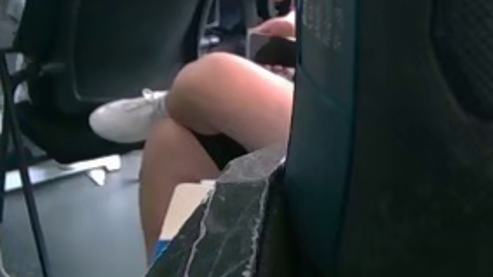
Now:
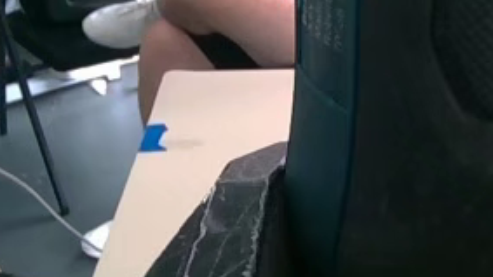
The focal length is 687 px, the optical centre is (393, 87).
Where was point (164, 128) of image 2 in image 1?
hidden
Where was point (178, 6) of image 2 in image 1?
[186, 106]
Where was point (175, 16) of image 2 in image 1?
[182, 116]
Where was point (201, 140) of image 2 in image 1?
hidden
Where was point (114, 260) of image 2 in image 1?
out of view
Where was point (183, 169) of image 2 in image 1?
out of view
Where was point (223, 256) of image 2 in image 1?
on the gripper
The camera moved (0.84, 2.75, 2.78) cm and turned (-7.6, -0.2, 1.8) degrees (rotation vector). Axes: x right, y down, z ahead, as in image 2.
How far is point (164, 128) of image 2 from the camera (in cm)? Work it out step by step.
Match in image 1: hidden, so can't triangulate
Depth: about 56.8 cm
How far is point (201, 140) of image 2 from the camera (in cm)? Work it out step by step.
Match in image 1: hidden, so can't triangulate
Depth: about 55.4 cm
